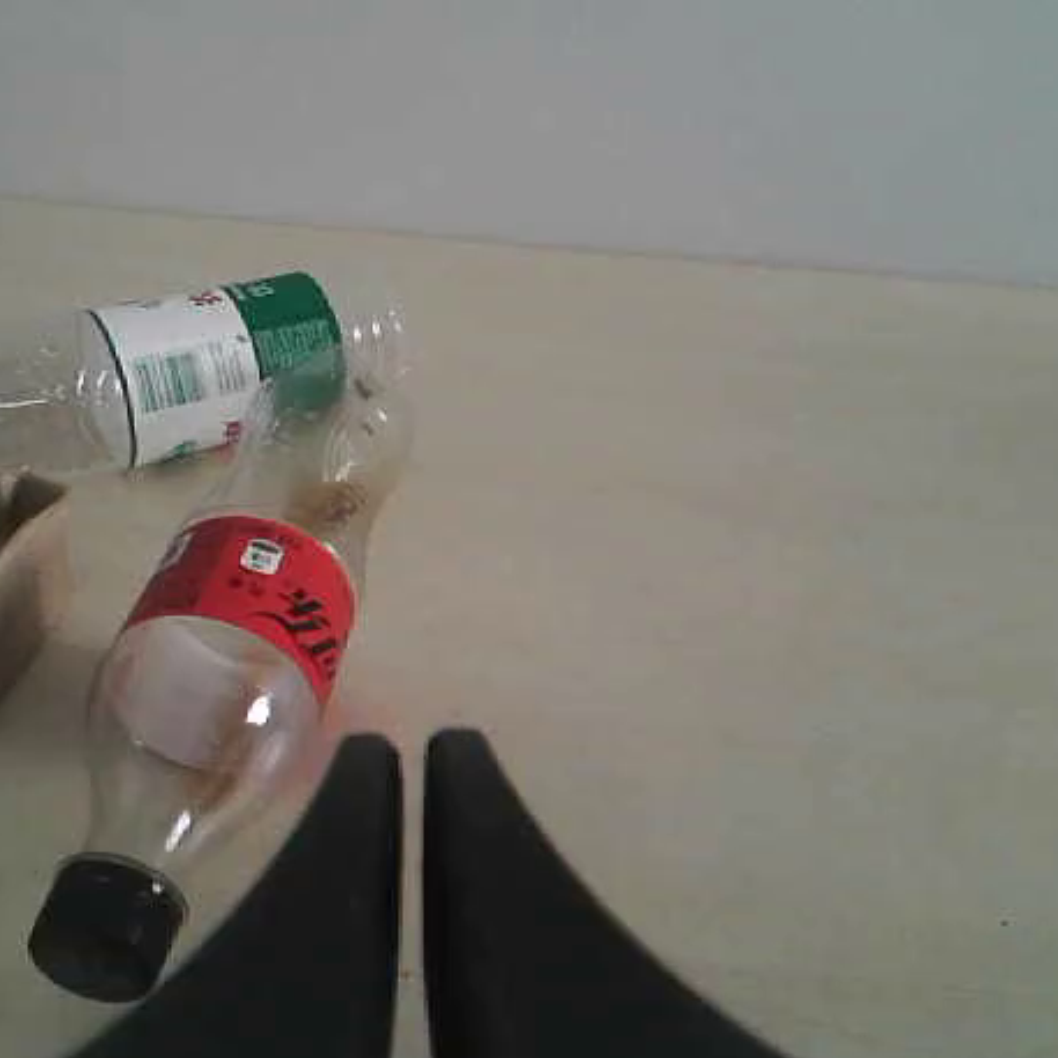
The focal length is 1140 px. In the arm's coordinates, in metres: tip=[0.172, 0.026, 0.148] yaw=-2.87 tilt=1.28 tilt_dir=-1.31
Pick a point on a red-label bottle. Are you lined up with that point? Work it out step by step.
Red-label bottle: pixel (230, 663)
Spot straight below the gripper: below the image
Offset right in the image ≈ -0.042 m
Offset up in the image ≈ 0.134 m
Image right, in the arm's axes = (cos(yaw), sin(yaw)) = (cos(-2.87), sin(-2.87)) = (-0.963, -0.268)
Image up, in the arm's axes = (-sin(yaw), cos(yaw)) = (0.268, -0.963)
Move = offset right × image right + offset up × image up = -0.042 × (-0.963, -0.268) + 0.134 × (0.268, -0.963) = (0.076, -0.118) m
Target = tip + move = (0.172, 0.026) + (0.076, -0.118) = (0.248, -0.092) m
Distance to move = √(0.076² + (-0.118)²) = 0.140 m
Lined up (within 0.02 m)? 0.140 ≥ 0.02, so no
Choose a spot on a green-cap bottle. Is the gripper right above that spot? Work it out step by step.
Green-cap bottle: pixel (137, 383)
Spot straight below the gripper: below the image
Offset right in the image ≈ -0.097 m
Offset up in the image ≈ 0.289 m
Image right, in the arm's axes = (cos(yaw), sin(yaw)) = (cos(-2.87), sin(-2.87)) = (-0.963, -0.268)
Image up, in the arm's axes = (-sin(yaw), cos(yaw)) = (0.268, -0.963)
Move = offset right × image right + offset up × image up = -0.097 × (-0.963, -0.268) + 0.289 × (0.268, -0.963) = (0.171, -0.252) m
Target = tip + move = (0.172, 0.026) + (0.171, -0.252) = (0.343, -0.226) m
Distance to move = √(0.171² + (-0.252)²) = 0.305 m
Lined up (within 0.02 m)? 0.305 ≥ 0.02, so no
